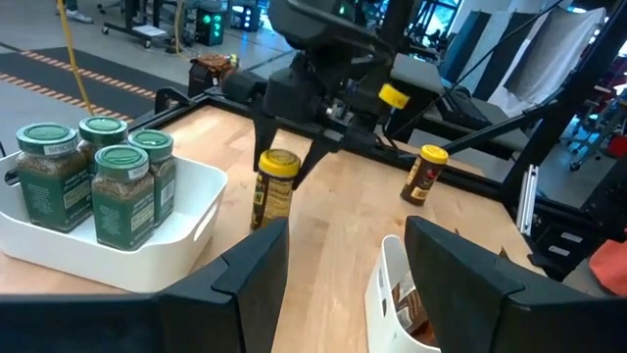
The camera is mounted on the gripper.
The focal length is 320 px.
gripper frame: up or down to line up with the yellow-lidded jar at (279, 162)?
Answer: Down
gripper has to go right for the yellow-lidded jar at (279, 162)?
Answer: Nope
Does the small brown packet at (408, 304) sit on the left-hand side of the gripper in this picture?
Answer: Nope
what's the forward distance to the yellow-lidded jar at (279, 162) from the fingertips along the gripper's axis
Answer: 0.251 m
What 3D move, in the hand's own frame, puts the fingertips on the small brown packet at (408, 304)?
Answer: Right 0.077 m, then down 0.159 m, then forward 0.146 m
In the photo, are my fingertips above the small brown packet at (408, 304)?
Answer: Yep
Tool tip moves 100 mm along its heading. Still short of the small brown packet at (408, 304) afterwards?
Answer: Yep
